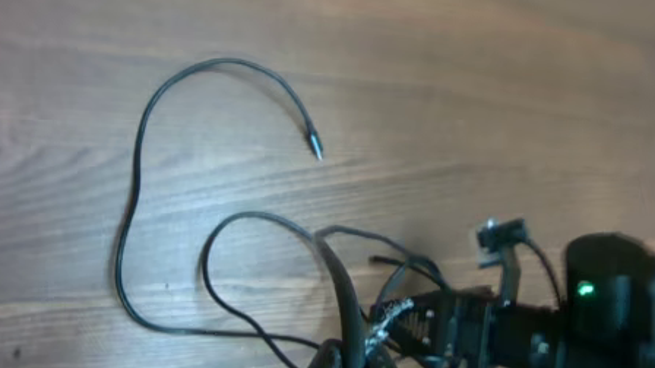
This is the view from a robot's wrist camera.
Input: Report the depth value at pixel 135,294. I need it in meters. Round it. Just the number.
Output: 0.41
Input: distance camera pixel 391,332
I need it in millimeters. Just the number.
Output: 399
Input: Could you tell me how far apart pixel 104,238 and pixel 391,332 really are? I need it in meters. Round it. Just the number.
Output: 0.25
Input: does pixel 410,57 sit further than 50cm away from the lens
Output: Yes
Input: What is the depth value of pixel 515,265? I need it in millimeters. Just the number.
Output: 411
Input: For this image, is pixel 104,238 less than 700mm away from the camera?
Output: Yes
